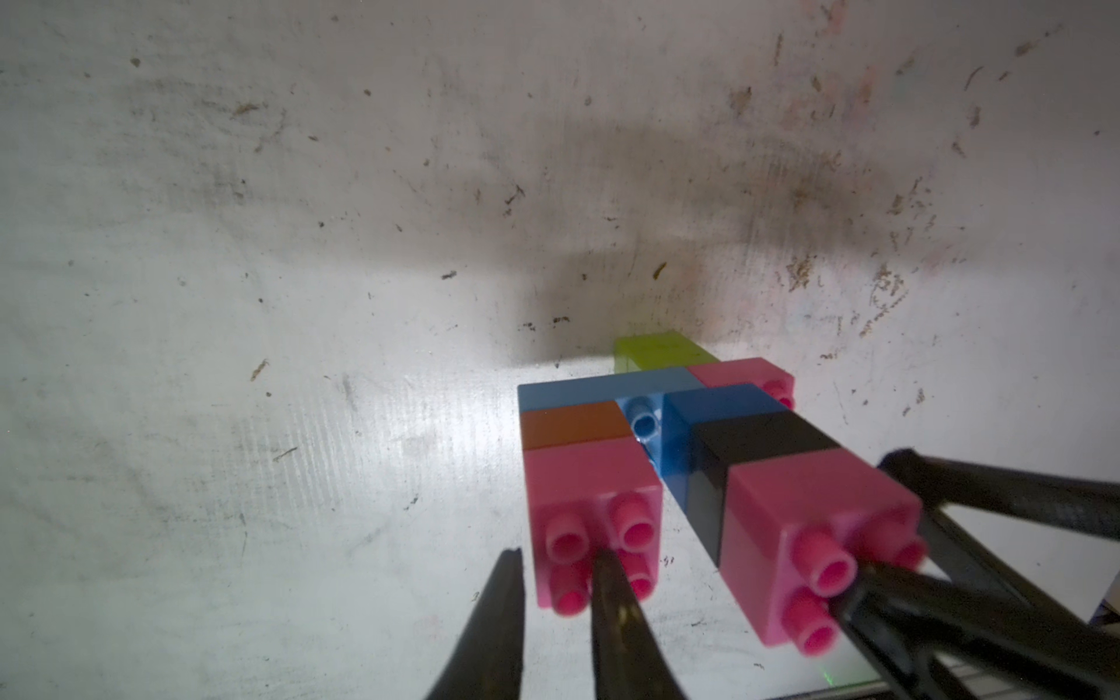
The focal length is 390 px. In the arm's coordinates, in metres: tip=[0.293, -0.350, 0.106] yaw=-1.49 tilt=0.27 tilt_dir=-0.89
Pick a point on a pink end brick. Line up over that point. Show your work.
Pink end brick: pixel (592, 485)
Where the gripper would land: (558, 570)
Gap right in the image: about 0.008 m
Gap up in the image: about 0.021 m
Image right, in the arm's axes = (cos(yaw), sin(yaw)) = (cos(-1.49), sin(-1.49)) = (0.081, -0.997)
Image up, in the arm's axes = (-sin(yaw), cos(yaw)) = (0.997, 0.081)
Move = gap right * image right + gap up * image up = 0.008 * (0.081, -0.997) + 0.021 * (0.997, 0.081) = (0.022, -0.006) m
Target = tip + move = (0.293, -0.350) + (0.022, -0.006) = (0.315, -0.356) m
Length of the move = sqrt(0.022^2 + (-0.006)^2) = 0.023 m
Lined up to begin with (within 0.02 m)? 0.023 >= 0.02, so no
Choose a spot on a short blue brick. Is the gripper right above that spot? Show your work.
Short blue brick: pixel (694, 406)
Where the gripper would land: (558, 570)
Gap right in the image: about 0.046 m
Gap up in the image: about 0.025 m
Image right, in the arm's axes = (cos(yaw), sin(yaw)) = (cos(-1.49), sin(-1.49)) = (0.081, -0.997)
Image up, in the arm's axes = (-sin(yaw), cos(yaw)) = (0.997, 0.081)
Move = gap right * image right + gap up * image up = 0.046 * (0.081, -0.997) + 0.025 * (0.997, 0.081) = (0.029, -0.044) m
Target = tip + move = (0.293, -0.350) + (0.029, -0.044) = (0.322, -0.394) m
Length of the move = sqrt(0.029^2 + (-0.044)^2) = 0.053 m
Lined up (within 0.02 m)? 0.053 >= 0.02, so no
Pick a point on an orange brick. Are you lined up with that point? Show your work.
Orange brick: pixel (588, 421)
Where the gripper would land: (558, 570)
Gap right in the image: about 0.015 m
Gap up in the image: about 0.022 m
Image right, in the arm's axes = (cos(yaw), sin(yaw)) = (cos(-1.49), sin(-1.49)) = (0.081, -0.997)
Image up, in the arm's axes = (-sin(yaw), cos(yaw)) = (0.997, 0.081)
Move = gap right * image right + gap up * image up = 0.015 * (0.081, -0.997) + 0.022 * (0.997, 0.081) = (0.023, -0.013) m
Target = tip + move = (0.293, -0.350) + (0.023, -0.013) = (0.316, -0.363) m
Length of the move = sqrt(0.023^2 + (-0.013)^2) = 0.026 m
Lined up (within 0.02 m)? 0.026 >= 0.02, so no
